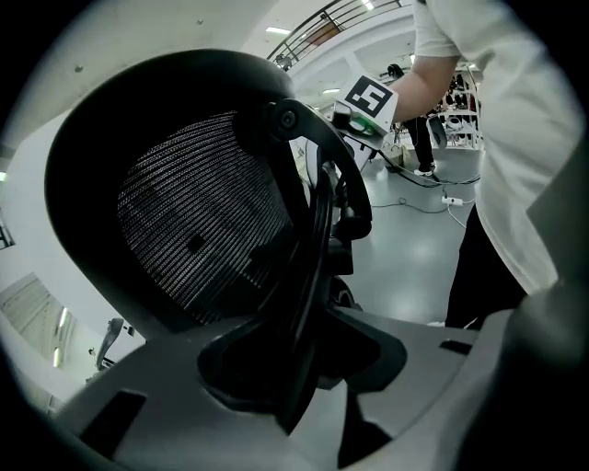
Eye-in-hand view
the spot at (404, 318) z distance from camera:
70.7 cm
